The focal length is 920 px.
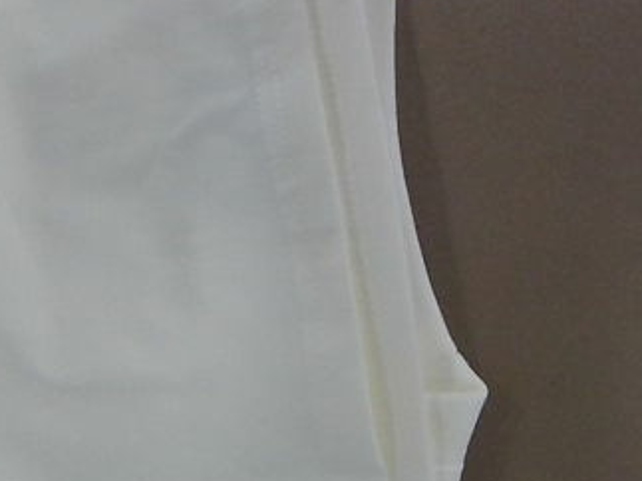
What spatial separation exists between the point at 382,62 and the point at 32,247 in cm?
12.2

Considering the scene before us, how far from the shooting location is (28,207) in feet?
0.96

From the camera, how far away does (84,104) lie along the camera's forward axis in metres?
0.28

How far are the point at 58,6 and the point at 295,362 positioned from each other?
0.13 m

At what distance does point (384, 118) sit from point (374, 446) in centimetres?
9.6

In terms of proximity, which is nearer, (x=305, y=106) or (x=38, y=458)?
(x=305, y=106)

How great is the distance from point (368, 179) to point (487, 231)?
38mm

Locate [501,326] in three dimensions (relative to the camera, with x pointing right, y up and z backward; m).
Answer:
(0.052, -0.025, -0.265)

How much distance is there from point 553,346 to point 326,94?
0.323ft

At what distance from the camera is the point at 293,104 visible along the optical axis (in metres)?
0.27

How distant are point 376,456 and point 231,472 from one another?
44 mm

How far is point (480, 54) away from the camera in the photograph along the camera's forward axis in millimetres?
261

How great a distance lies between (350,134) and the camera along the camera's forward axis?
0.27 metres

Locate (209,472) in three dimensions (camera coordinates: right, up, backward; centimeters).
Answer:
(-3.3, -6.9, -28.4)

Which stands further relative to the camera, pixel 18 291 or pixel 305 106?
pixel 18 291

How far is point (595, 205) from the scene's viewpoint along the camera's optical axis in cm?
25.6

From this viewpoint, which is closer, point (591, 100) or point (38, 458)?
point (591, 100)

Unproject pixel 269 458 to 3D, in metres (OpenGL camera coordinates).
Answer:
(-0.015, -0.064, -0.280)

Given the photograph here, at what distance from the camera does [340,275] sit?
0.27 meters

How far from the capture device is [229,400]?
0.922 feet

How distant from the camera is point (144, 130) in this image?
28.1 centimetres
